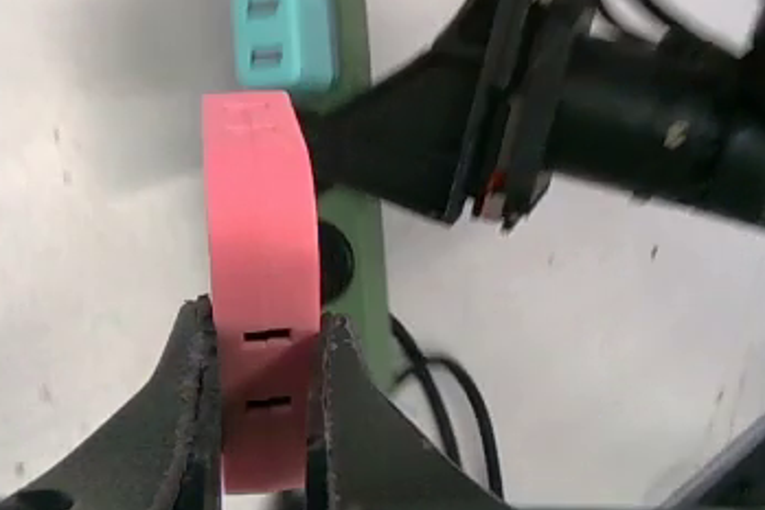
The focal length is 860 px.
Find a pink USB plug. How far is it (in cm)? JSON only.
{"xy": [261, 204], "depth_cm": 12.7}
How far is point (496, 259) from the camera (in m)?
0.470
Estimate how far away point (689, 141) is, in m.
0.285
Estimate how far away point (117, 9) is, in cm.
37.8
